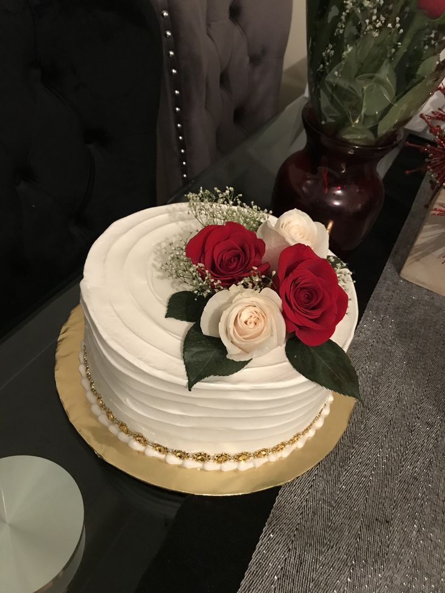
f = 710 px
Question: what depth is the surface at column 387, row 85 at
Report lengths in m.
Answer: Somewhere near 0.668 m.

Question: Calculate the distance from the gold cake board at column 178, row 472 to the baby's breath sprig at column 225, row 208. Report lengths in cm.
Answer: It's about 25.2 cm.

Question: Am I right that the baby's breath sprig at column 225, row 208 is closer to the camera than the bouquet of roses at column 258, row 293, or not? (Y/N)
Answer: N

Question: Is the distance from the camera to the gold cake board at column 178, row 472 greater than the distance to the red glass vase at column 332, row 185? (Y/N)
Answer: N

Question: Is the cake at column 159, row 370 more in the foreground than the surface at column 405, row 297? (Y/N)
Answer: Y

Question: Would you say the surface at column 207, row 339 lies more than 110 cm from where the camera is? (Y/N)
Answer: N

